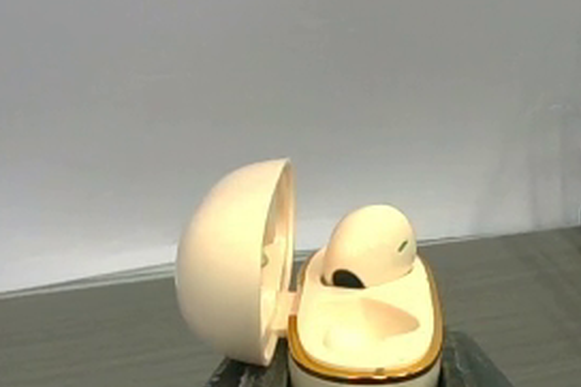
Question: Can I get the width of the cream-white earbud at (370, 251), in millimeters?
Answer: about 15mm

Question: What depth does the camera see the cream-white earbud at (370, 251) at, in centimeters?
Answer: about 13.7cm

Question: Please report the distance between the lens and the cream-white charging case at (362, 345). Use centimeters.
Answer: about 11.8cm

